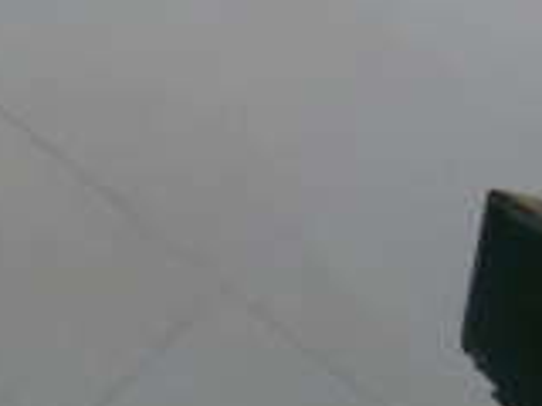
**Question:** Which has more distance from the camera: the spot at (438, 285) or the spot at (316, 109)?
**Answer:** the spot at (316, 109)

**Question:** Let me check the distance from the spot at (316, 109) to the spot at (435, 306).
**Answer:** 79 millimeters

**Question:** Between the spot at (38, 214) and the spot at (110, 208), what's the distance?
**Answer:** 21 millimeters

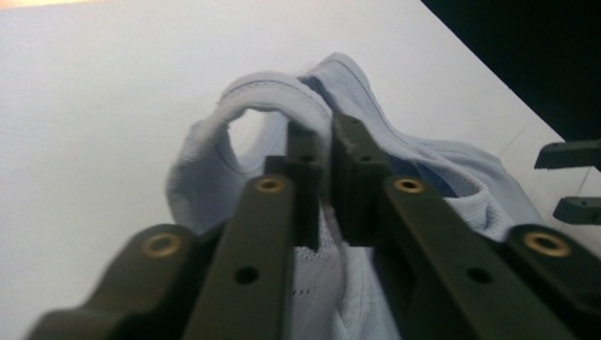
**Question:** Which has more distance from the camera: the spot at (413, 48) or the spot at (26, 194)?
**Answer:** the spot at (413, 48)

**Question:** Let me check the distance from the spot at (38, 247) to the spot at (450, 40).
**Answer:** 507 millimeters

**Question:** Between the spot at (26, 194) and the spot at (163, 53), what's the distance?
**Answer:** 137 millimeters

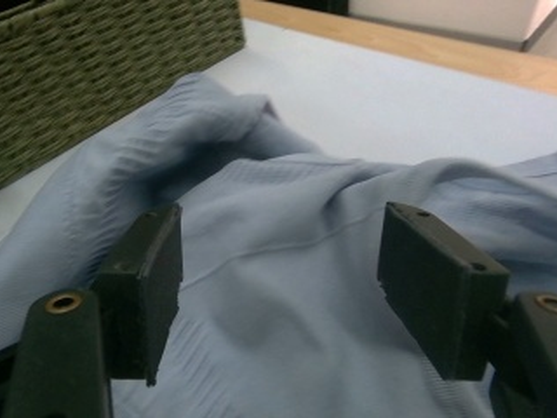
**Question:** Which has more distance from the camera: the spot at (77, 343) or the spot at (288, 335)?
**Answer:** the spot at (288, 335)

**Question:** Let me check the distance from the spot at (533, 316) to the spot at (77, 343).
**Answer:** 72 millimeters

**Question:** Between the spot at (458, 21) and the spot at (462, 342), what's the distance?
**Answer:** 1837 millimeters

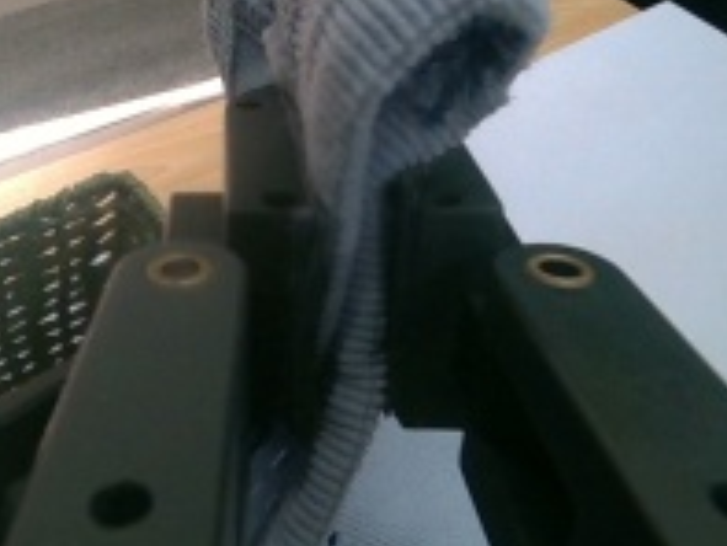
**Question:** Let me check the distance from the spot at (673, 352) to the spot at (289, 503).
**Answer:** 50 millimeters

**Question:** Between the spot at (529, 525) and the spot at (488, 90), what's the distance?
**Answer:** 45 millimeters

